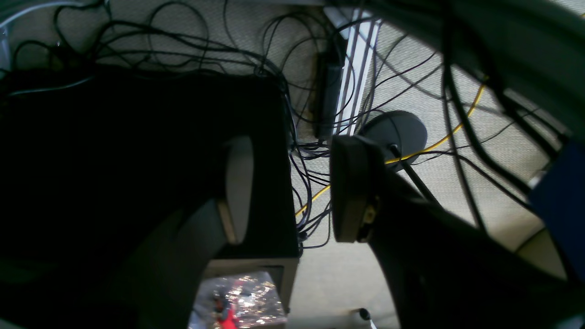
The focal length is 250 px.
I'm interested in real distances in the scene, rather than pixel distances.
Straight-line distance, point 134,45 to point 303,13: 26.2 cm.
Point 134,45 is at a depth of 37.8 cm.
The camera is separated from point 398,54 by 42.7 cm.
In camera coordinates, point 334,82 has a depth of 42.4 cm.
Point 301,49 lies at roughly 39.0 cm from the camera.
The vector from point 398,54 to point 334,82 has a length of 12.2 cm.
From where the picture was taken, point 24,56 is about 37.8 cm away.
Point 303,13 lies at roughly 36.2 cm from the camera.
